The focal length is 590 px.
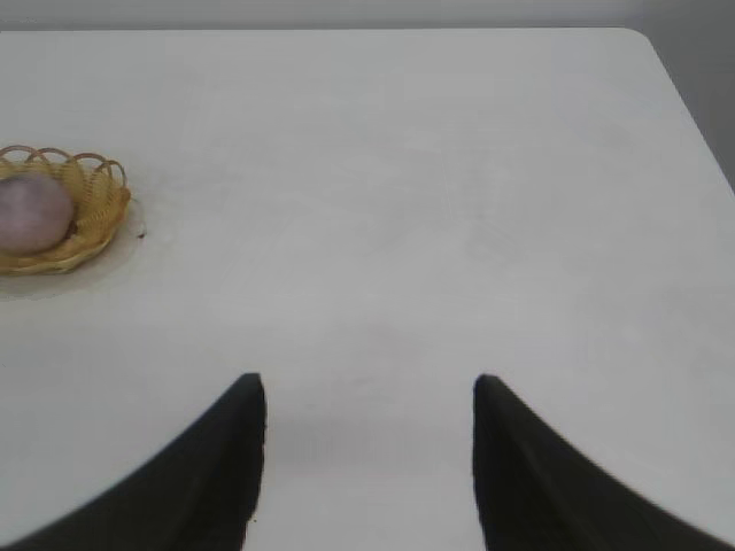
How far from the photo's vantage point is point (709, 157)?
1.679ft

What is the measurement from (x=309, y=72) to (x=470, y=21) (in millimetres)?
212

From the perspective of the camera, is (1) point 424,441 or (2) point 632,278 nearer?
(1) point 424,441

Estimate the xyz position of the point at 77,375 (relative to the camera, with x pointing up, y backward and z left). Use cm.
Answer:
(-7.2, -38.0, 18.8)

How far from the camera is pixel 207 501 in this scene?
3.24 inches

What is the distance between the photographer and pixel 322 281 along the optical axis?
0.428 m

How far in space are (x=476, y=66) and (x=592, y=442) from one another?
40.8 centimetres

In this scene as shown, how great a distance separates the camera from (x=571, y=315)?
0.406m

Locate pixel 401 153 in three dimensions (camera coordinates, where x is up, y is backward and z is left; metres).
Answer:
(0.097, -0.522, -0.027)

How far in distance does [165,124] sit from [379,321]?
301 mm

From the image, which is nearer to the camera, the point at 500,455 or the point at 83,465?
the point at 500,455

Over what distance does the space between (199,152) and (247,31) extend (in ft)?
0.694

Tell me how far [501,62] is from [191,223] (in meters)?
0.361

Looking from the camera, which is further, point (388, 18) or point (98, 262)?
point (388, 18)

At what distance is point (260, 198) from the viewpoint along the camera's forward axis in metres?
0.487

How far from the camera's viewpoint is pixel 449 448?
0.345 m

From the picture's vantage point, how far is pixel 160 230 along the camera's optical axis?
46.4 centimetres

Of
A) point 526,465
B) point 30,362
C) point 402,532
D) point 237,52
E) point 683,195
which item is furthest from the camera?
point 237,52

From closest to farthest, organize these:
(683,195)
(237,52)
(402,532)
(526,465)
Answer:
1. (526,465)
2. (402,532)
3. (683,195)
4. (237,52)

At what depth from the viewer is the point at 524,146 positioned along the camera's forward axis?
0.525 meters

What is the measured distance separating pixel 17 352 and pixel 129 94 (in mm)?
298

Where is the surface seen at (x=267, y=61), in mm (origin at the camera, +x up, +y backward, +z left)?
(213, -624, 110)

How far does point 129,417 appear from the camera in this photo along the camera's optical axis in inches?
14.23
